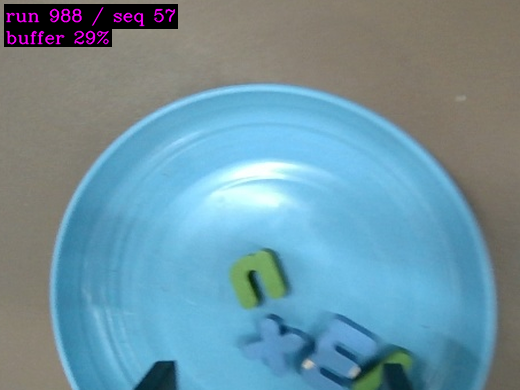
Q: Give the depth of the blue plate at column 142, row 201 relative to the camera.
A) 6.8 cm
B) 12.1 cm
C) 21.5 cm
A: C) 21.5 cm
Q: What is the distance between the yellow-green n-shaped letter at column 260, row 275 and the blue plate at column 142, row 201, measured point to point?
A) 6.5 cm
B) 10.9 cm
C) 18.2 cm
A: A) 6.5 cm
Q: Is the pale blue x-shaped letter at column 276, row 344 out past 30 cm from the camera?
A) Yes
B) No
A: B) No
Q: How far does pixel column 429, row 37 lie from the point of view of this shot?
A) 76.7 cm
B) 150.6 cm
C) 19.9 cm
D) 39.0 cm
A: C) 19.9 cm
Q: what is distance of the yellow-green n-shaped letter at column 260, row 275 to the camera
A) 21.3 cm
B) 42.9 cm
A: A) 21.3 cm
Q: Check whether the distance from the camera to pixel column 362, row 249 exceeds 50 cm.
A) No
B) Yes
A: A) No
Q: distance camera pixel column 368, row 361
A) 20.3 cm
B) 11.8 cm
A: A) 20.3 cm
